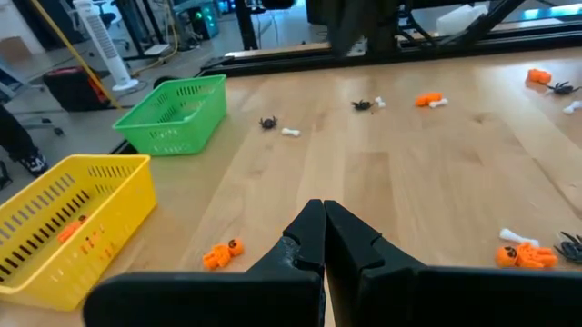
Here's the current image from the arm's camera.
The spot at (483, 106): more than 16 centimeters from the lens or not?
yes
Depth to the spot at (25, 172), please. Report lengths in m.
2.135 meters
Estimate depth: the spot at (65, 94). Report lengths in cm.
281.5 centimeters
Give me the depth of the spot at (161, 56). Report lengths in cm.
351.9 centimeters
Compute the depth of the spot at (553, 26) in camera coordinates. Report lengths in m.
0.501 meters
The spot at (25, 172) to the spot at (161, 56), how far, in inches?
77.8 inches
